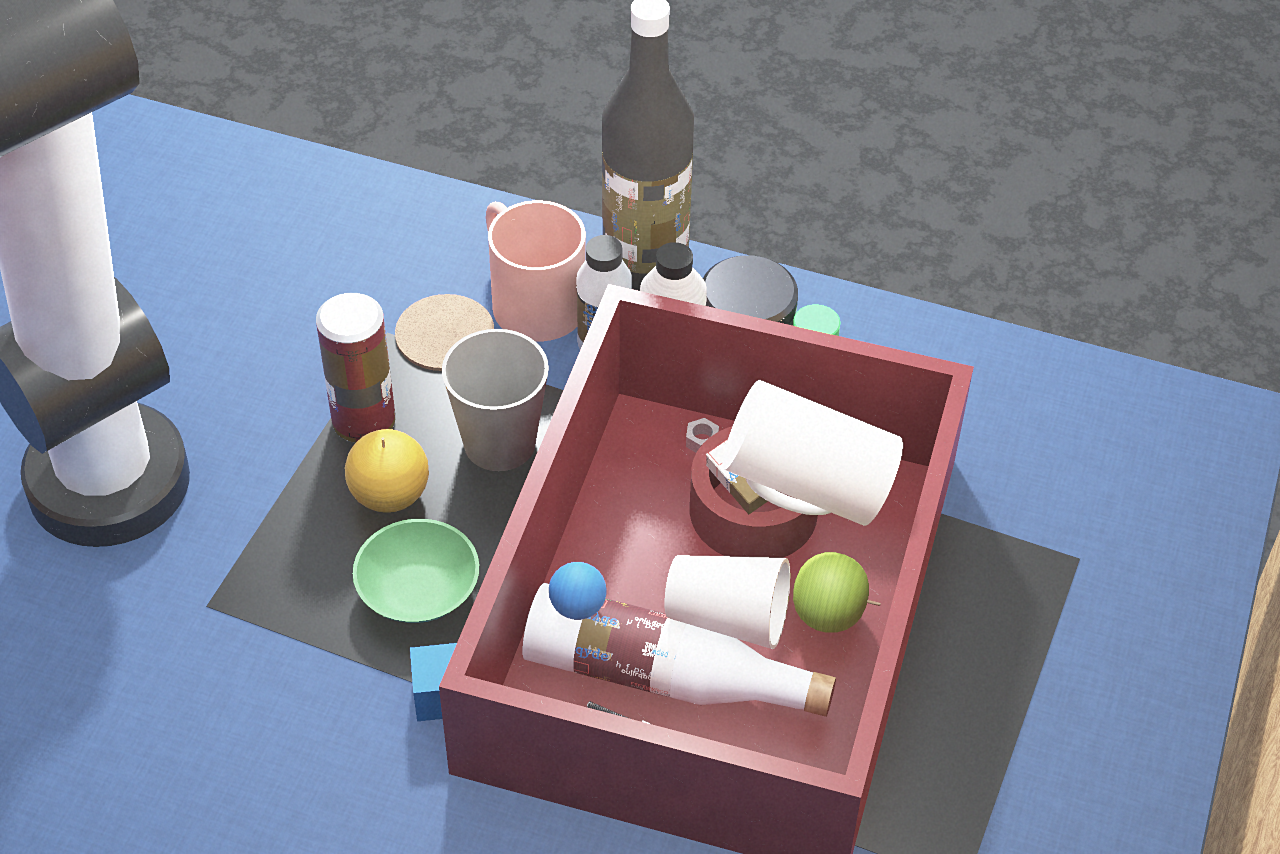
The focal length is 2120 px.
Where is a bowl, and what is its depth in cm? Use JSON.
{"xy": [416, 570], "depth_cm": 167.7}
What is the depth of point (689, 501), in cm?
172.6
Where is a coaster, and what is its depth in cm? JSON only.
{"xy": [438, 327], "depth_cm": 184.1}
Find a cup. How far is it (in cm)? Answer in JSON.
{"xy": [496, 382], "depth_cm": 175.4}
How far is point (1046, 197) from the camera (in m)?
3.152
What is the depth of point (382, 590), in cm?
166.3
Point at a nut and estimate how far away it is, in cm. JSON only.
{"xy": [699, 429], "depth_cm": 176.6}
